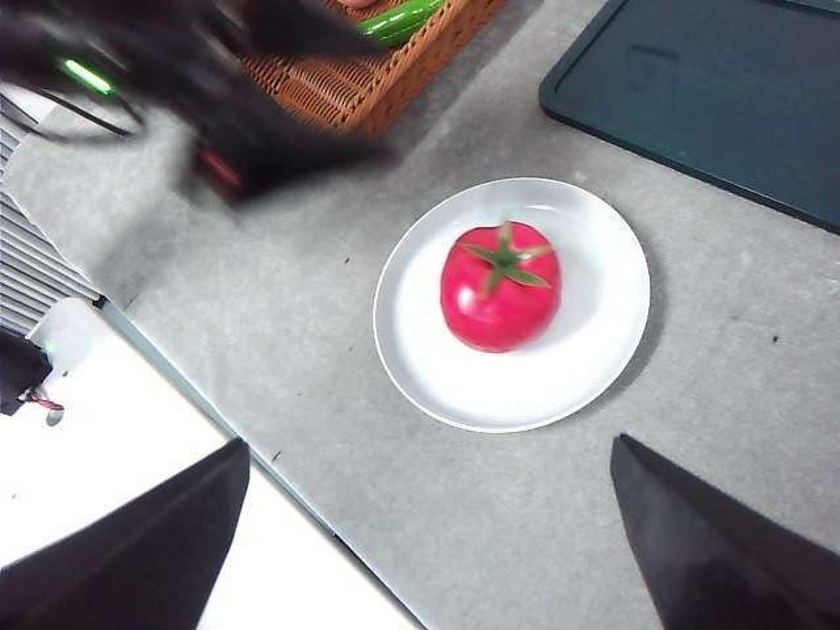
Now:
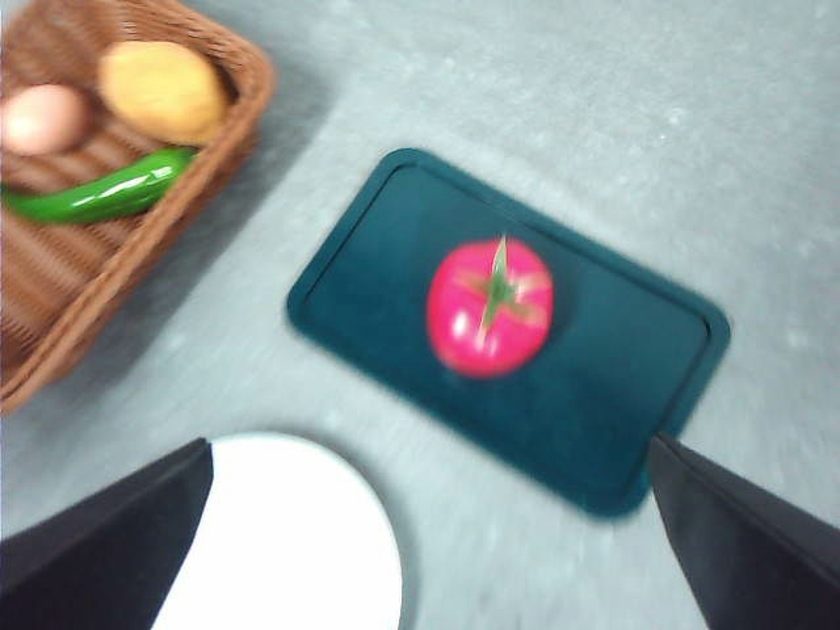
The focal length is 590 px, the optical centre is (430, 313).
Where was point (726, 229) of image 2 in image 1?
out of view
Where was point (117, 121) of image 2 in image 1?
out of view
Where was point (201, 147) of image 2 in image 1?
out of view
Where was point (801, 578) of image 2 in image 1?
on the gripper
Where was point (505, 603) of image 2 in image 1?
[760, 318]
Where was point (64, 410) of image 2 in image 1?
[355, 184]
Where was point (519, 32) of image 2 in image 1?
out of view
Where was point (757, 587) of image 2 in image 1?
on the gripper
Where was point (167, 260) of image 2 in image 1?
[441, 75]
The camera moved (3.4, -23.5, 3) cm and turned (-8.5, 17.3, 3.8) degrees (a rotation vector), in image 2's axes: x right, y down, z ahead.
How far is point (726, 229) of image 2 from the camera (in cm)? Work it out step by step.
Match in image 1: out of view, so can't triangulate
Depth ≈ 40.3 cm
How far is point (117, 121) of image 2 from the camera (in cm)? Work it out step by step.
Match in image 1: out of view, so can't triangulate
Depth ≈ 43.9 cm
